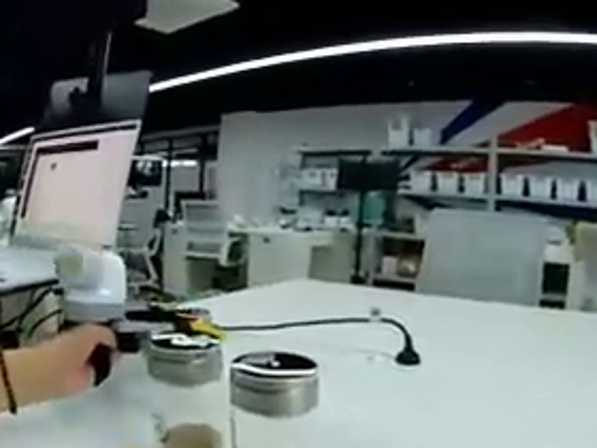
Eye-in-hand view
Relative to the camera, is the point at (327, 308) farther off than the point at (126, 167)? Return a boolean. true
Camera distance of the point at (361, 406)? roughly 48.1 cm
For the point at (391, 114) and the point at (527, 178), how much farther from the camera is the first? roughly 88.3 cm
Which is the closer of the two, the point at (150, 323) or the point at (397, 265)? the point at (150, 323)
